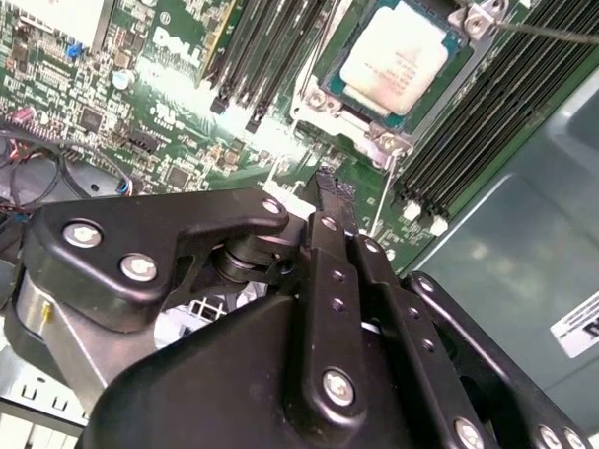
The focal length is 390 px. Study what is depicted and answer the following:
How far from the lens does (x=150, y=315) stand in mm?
70

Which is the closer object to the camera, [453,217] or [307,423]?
[307,423]

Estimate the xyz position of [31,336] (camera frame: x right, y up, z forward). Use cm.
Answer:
(-5.2, -2.2, 7.5)

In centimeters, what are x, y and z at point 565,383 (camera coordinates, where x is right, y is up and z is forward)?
(10.0, -5.9, 14.6)

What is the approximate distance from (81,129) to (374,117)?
17.1 cm

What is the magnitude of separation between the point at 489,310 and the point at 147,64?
0.22 m

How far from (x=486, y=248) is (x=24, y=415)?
29.6 cm

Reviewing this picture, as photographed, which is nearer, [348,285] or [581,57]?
[348,285]

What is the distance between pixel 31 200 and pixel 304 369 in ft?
0.83

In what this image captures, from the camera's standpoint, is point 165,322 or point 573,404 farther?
point 165,322

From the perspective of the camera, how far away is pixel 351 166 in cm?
23.5

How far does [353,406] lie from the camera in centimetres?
6.1

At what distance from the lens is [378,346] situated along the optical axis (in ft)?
0.29

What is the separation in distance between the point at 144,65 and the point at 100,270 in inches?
7.06

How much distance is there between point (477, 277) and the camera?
0.692 ft

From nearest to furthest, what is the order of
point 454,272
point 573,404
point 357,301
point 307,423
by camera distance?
point 307,423
point 357,301
point 573,404
point 454,272

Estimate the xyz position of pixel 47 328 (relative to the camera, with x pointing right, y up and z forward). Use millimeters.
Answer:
(-47, -19, 71)

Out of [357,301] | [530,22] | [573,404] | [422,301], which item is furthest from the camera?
[530,22]

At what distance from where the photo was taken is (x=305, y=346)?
0.07 m

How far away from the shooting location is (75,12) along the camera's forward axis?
189mm

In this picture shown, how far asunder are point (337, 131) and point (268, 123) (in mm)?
41

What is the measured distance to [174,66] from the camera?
209mm

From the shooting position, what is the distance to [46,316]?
0.07 meters
